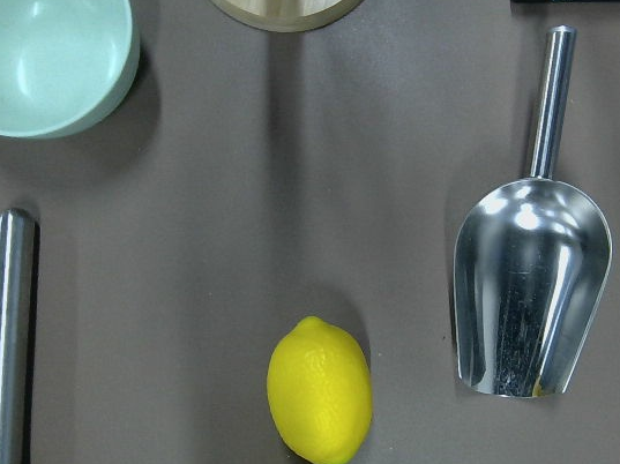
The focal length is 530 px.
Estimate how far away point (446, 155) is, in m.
0.377
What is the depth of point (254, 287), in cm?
37.4
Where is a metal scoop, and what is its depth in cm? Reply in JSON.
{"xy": [533, 246], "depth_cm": 33.8}
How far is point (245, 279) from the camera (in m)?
0.374
